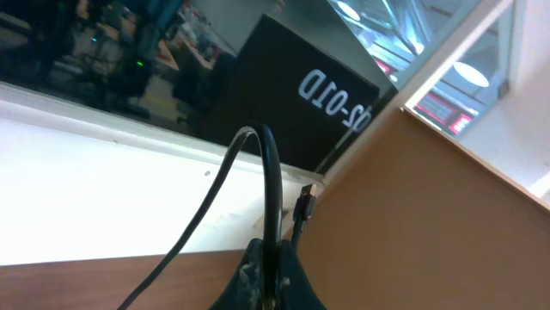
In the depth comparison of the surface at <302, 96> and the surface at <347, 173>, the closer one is the surface at <302, 96>.
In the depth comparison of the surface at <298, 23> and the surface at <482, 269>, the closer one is the surface at <298, 23>.
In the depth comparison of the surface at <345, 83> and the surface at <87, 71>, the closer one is the surface at <87, 71>.
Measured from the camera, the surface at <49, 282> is 0.603 m away.
